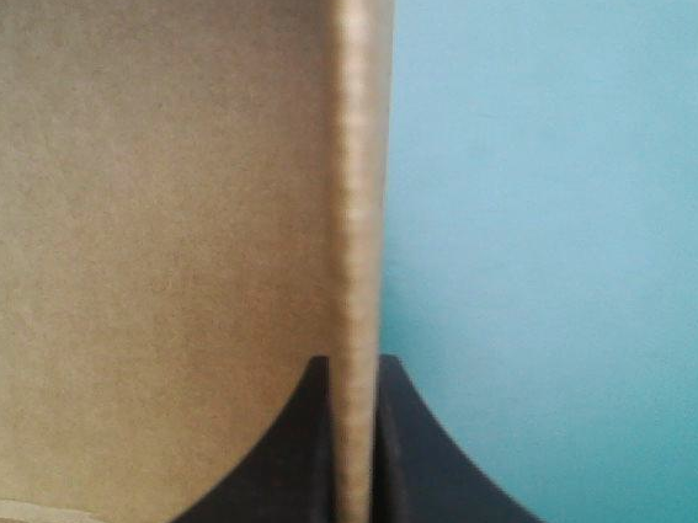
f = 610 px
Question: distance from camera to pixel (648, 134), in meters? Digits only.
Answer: 0.270

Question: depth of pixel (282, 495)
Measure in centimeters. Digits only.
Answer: 7.4

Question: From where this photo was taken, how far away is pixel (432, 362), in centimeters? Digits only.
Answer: 26.7

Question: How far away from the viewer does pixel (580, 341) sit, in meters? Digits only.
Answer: 0.268

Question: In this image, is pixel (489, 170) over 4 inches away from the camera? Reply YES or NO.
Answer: YES

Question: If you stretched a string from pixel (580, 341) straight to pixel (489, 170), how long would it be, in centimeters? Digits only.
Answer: 8.4

